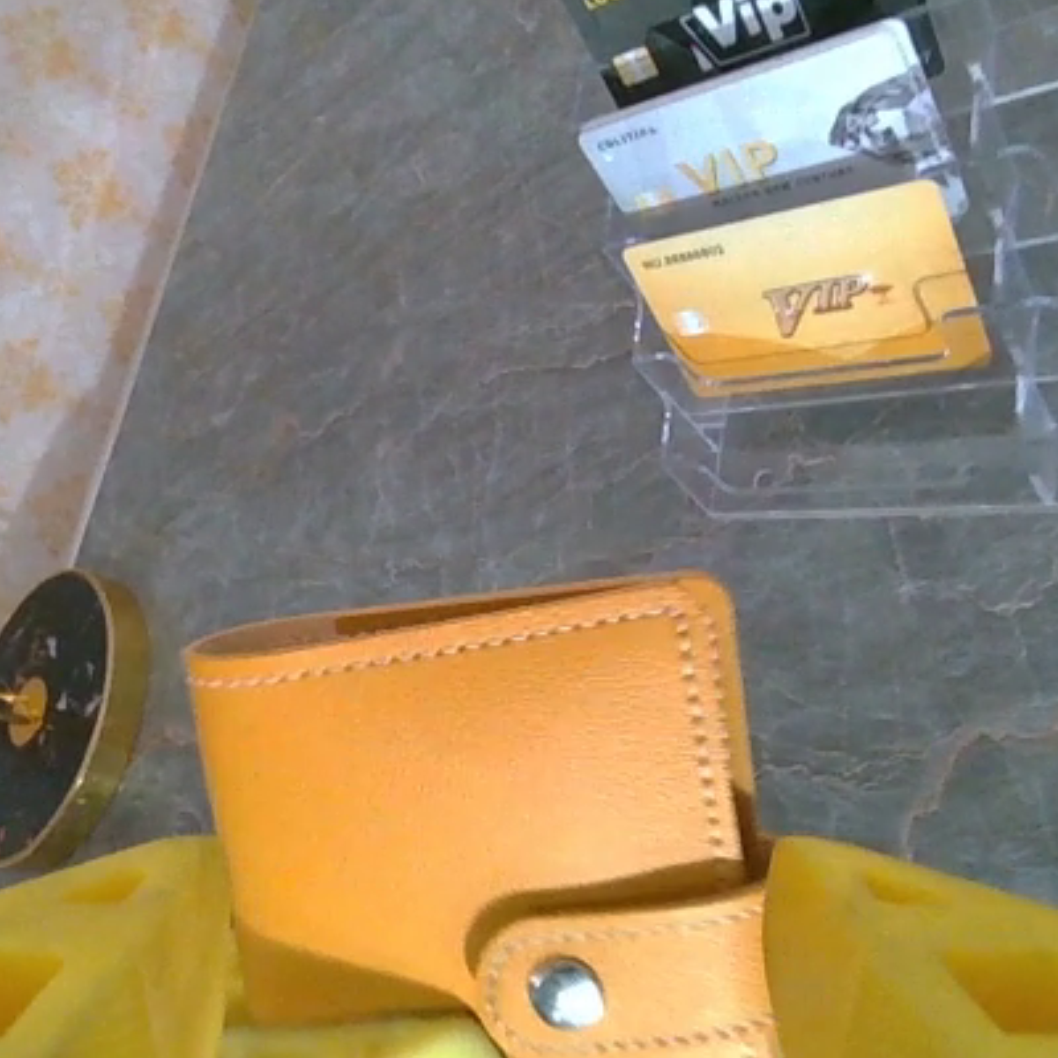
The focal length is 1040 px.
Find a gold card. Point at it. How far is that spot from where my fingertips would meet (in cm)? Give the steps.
Where the fingertips would meet: at (501, 888), depth ≈ 9.3 cm
Gold card: at (847, 289), depth ≈ 26.0 cm
Ahead = object depth - fingertip depth = 26.0 - 9.3 = 16.7 cm
Right of the fingertips ≈ 8.8 cm
Down from the fingertips ≈ -8.8 cm
Total distance = sqrt(ahead^2 + right^2 + down^2) = sqrt(16.7^2 + 8.8^2 + (-8.8)^2) = 20.8 cm
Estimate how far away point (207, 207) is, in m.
0.64
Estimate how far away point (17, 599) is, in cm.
67.4
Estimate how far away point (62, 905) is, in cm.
7.7
